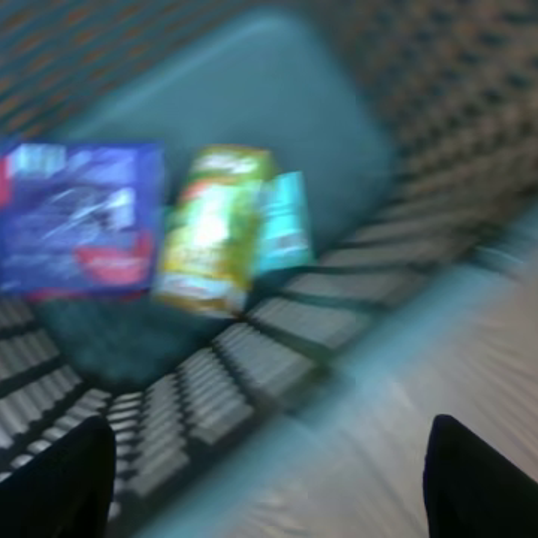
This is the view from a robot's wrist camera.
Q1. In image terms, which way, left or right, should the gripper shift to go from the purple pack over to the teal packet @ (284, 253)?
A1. right

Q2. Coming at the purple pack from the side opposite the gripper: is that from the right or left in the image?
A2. left

